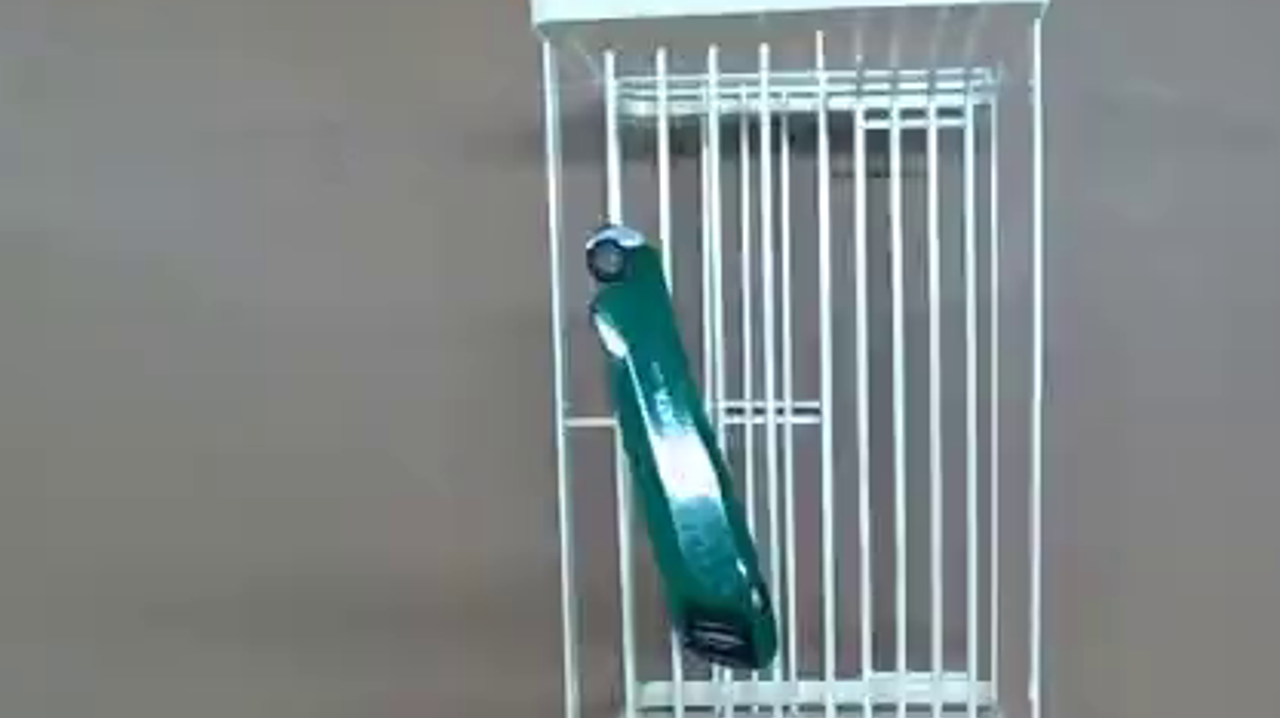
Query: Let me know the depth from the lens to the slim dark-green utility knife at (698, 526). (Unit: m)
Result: 0.422 metres
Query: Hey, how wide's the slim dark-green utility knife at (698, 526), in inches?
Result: 1.2 inches
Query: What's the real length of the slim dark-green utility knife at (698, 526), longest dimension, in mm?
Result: 168 millimetres
